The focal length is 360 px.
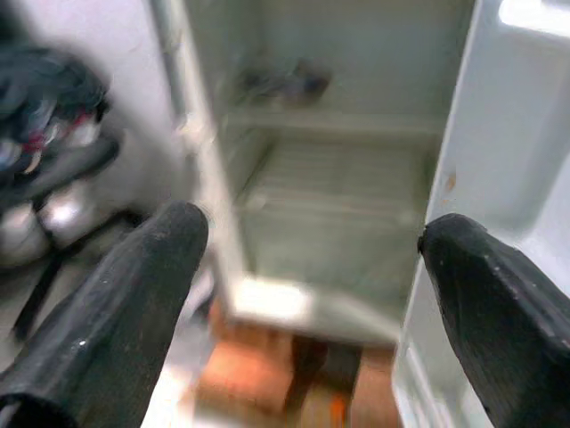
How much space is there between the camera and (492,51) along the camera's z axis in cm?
26.9

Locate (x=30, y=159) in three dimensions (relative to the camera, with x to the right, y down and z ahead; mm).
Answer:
(-597, -121, 849)

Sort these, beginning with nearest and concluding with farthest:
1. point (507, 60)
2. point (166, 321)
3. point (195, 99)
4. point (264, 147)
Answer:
point (166, 321), point (507, 60), point (195, 99), point (264, 147)

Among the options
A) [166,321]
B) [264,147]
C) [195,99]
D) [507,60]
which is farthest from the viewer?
[264,147]

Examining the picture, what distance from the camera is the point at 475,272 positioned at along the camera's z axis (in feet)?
0.25

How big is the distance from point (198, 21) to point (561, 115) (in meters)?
0.43

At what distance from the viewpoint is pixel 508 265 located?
2.72 inches

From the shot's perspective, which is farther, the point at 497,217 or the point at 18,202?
the point at 18,202

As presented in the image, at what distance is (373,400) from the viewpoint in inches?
25.77

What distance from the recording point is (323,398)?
841 mm

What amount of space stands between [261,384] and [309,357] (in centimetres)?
14.7

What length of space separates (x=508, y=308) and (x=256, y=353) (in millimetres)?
877

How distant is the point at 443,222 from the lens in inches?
3.64

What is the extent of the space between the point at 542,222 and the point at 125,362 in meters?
0.38

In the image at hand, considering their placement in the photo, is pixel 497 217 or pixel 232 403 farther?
pixel 232 403

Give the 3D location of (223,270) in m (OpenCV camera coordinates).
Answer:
(-0.118, 0.119, 0.712)

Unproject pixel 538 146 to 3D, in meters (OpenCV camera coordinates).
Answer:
(0.215, -0.054, 0.302)

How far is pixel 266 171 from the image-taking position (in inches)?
29.32

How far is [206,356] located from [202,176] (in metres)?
0.58

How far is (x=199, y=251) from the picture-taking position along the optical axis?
0.323ft

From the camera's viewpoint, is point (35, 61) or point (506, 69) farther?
point (35, 61)

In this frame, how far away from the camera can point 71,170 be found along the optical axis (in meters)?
0.89

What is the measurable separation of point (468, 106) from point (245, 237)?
52.6 centimetres
